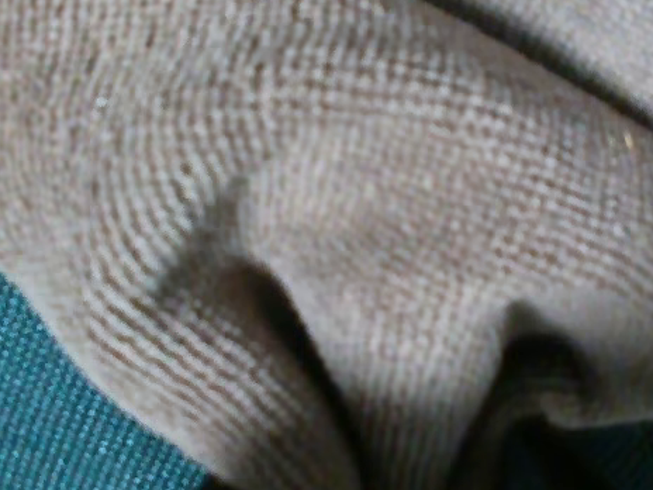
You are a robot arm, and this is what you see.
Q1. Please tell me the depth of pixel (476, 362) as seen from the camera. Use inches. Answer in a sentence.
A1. Pixel (476, 362) is at a depth of 3.4 inches.

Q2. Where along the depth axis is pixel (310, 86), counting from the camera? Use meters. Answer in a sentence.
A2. Measured from the camera, pixel (310, 86) is 0.082 meters away.

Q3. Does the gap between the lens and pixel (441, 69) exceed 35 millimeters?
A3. yes

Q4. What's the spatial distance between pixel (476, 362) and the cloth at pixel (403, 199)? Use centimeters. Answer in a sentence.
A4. A straight line from pixel (476, 362) to the cloth at pixel (403, 199) would be 1.8 centimeters long.

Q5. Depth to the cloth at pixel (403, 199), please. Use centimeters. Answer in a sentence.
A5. The distance between the lens and the cloth at pixel (403, 199) is 8.5 centimeters.

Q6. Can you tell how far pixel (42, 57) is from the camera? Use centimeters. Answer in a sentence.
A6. Pixel (42, 57) appears at a camera distance of 9.1 centimeters.

